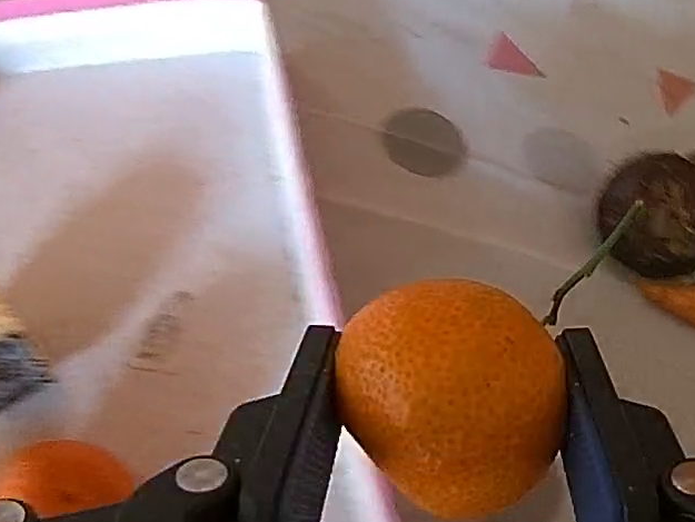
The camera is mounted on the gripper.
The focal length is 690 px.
### Toward which side of the frame must the pink-rimmed tray at (107,140) be moved to get to the small orange fruit at (447,376)? Say left or right.
right

### Taking the small orange fruit at (447,376) as the reference, is the pink-rimmed tray at (107,140) closer or farther from the camera's point of view?
farther

### Quick check: is the small orange fruit at (447,376) less than 1 cm wide? Answer yes or no.
no

### Which direction in the image, down or up, should the small orange fruit at (447,376) be moved toward the pink-rimmed tray at (107,140)?
up

